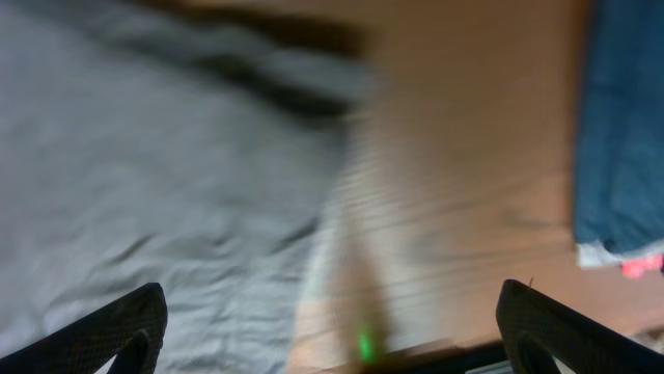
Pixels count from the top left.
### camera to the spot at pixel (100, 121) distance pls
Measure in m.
0.178 m.

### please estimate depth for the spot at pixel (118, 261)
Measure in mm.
240 mm.

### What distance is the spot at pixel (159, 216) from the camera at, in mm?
220 mm.

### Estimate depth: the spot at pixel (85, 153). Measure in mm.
188 mm.

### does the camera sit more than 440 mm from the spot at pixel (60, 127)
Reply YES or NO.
NO.

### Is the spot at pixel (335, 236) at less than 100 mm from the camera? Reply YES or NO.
NO.

